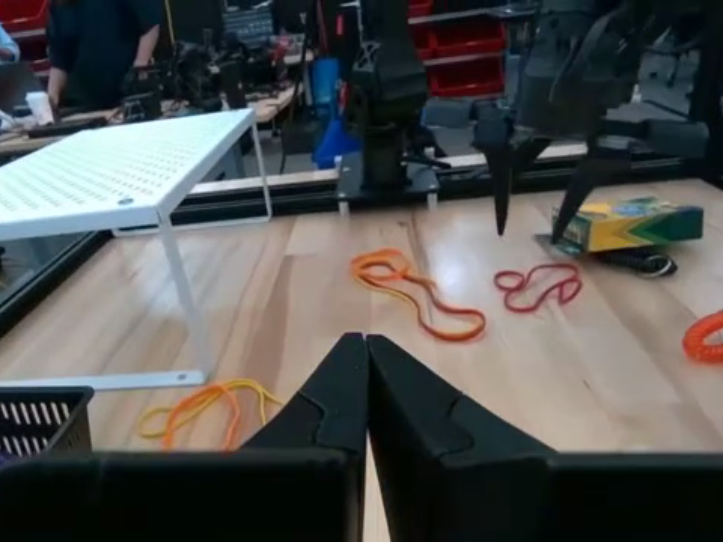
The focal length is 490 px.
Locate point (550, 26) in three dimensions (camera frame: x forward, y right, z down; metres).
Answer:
(0.329, 0.123, -0.160)

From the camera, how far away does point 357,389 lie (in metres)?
0.078

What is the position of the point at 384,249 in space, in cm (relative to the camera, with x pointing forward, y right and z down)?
(50.6, 2.3, -2.2)

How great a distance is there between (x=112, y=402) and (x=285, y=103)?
1818 mm

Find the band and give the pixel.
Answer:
(536, 282)

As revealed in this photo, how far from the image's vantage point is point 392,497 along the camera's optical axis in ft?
0.268

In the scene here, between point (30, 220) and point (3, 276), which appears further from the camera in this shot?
point (3, 276)

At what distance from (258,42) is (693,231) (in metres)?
2.217

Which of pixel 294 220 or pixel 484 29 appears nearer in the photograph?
pixel 294 220

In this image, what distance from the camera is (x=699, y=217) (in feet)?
1.425

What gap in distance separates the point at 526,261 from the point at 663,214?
0.378 ft

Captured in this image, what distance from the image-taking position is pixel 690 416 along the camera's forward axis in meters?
0.283

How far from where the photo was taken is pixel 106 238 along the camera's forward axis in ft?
2.000

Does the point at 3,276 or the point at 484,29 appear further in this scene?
the point at 484,29

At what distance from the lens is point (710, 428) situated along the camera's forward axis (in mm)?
275

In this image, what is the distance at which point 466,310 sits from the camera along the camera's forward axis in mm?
391

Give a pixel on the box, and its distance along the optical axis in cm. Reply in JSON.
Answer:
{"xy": [627, 223], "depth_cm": 43.0}

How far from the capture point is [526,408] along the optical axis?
29.8cm

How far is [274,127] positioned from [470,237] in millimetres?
1705
